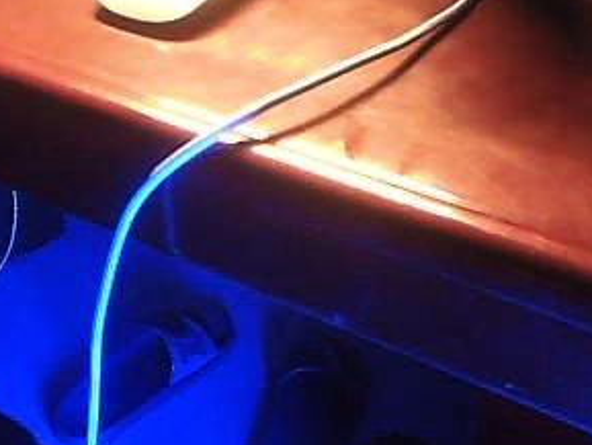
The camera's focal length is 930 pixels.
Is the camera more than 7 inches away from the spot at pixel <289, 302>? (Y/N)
Y
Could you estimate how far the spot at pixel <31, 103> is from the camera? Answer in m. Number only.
0.361
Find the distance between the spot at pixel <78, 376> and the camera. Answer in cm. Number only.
118.2
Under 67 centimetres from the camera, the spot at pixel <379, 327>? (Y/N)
Y
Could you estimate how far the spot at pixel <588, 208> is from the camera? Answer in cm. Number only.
31.0
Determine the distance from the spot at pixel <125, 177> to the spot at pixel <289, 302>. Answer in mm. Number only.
80
